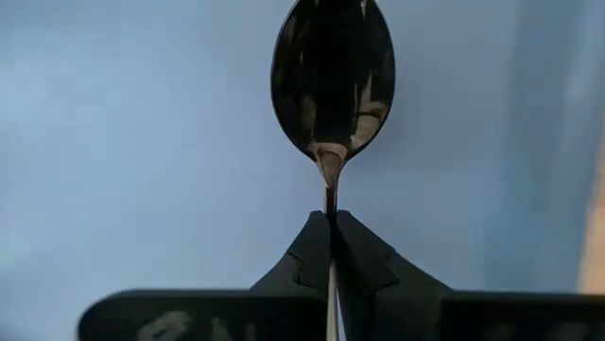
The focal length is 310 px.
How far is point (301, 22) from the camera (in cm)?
9.2
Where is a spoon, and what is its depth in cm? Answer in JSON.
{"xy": [333, 69], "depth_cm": 9.4}
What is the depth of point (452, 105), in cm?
11.2
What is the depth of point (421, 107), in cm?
11.7
